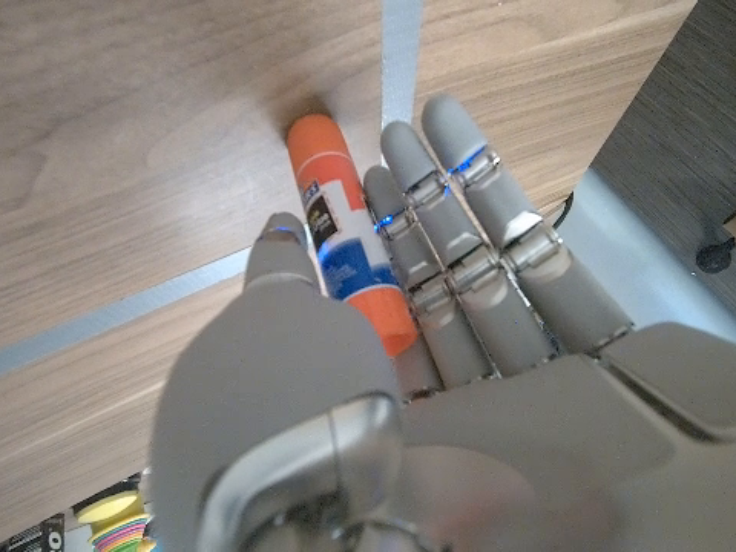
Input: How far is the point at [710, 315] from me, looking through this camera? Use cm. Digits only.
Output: 116.0
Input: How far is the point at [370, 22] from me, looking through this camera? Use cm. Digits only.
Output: 14.1
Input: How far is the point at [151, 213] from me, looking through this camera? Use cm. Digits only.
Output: 16.4
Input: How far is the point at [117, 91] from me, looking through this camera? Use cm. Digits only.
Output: 12.4
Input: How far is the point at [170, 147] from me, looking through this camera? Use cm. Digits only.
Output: 14.6
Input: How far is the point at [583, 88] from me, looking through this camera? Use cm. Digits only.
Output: 23.0
